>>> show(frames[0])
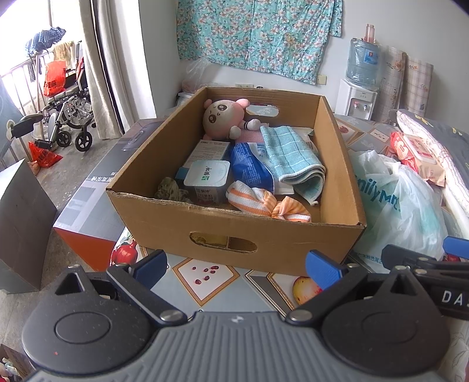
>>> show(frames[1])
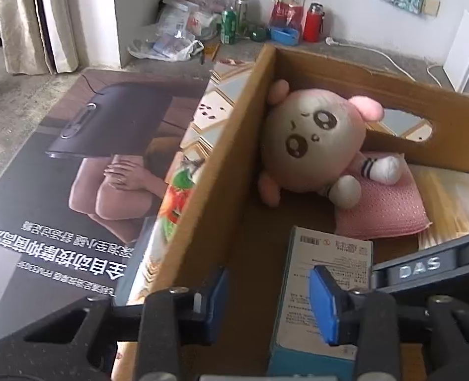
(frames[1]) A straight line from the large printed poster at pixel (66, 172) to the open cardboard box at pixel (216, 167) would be 11.8 in long.
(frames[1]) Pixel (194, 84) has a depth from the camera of 22.7 in.
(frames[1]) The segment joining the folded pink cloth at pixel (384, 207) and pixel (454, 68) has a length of 64.1 in.
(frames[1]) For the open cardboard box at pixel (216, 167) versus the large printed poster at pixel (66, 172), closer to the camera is the open cardboard box.
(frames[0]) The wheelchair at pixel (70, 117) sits 52.8 in from the camera.
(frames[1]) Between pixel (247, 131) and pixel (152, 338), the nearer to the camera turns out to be pixel (152, 338).
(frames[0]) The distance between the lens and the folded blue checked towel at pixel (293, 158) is 13.9 in.
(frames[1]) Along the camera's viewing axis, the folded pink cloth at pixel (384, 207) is 12.5 in out.
